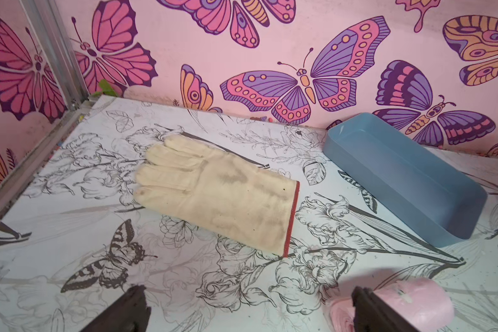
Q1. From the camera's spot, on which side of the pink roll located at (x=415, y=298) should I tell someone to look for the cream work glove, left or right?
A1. left

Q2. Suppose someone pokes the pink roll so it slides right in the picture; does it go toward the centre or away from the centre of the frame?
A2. away from the centre

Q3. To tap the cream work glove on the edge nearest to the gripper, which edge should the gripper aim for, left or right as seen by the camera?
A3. right

